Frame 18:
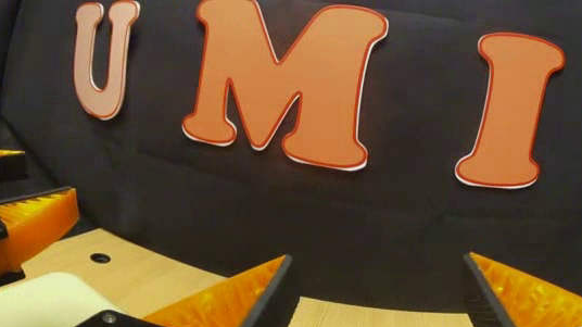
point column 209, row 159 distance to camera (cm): 66.8
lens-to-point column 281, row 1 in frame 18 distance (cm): 54.3
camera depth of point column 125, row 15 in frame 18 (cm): 64.7
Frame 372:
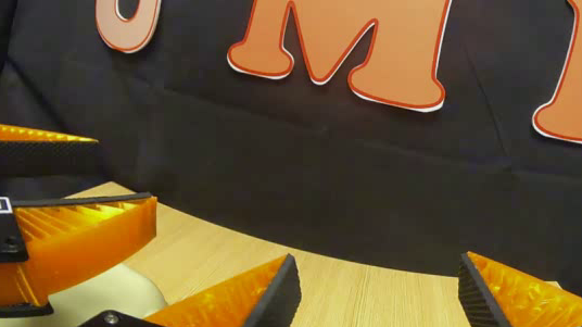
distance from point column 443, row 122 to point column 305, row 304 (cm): 40.2
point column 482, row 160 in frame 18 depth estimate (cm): 50.4
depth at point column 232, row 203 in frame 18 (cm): 68.0
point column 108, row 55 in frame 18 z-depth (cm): 68.8
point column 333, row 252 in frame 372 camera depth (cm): 65.5
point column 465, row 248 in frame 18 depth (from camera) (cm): 56.0
